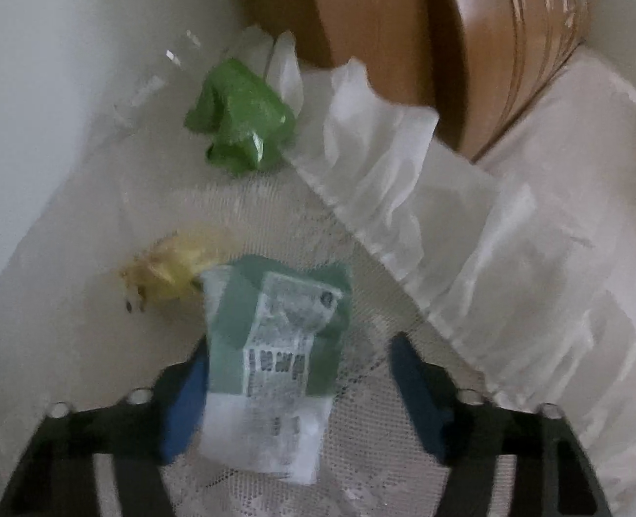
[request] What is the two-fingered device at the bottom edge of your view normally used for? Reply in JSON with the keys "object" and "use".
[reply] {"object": "gripper", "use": "grasping and holding objects"}
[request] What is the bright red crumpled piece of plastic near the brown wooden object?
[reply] The crumpled plastic near the brown wooden object is green, not red.
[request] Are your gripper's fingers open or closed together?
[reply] My gripper's fingers are open, with a gap between them.
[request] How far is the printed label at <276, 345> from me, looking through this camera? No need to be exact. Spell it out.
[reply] one hundred four millimetres
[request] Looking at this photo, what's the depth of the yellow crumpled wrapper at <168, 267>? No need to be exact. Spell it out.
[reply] one hundred thirteen millimetres
